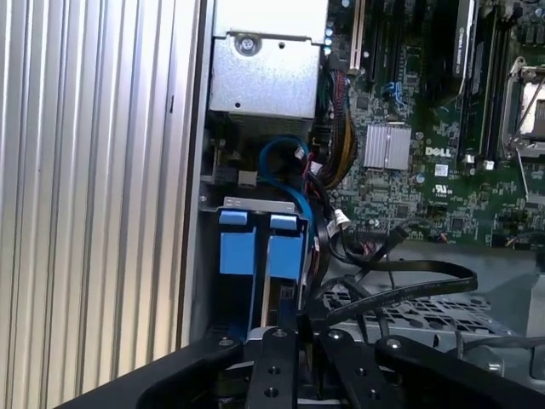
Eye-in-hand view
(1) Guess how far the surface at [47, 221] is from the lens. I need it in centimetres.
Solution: Approx. 37.0 centimetres
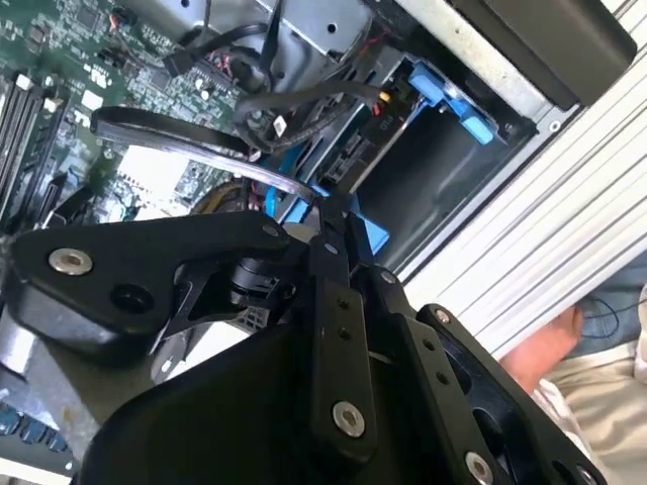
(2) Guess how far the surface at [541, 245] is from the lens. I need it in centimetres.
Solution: Approx. 40.6 centimetres
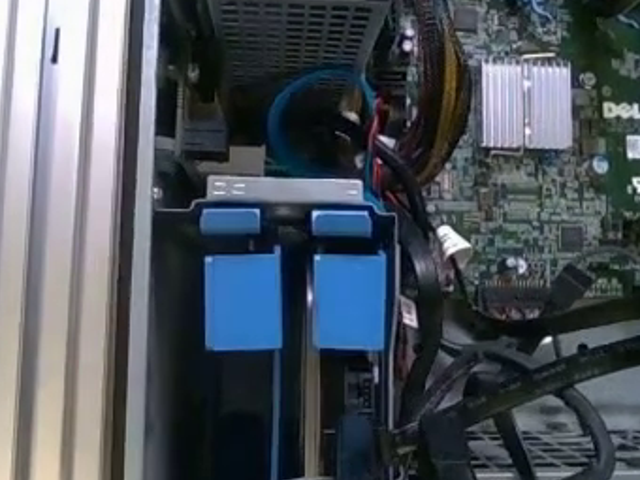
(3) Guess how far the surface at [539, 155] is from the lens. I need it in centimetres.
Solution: Approx. 35.5 centimetres
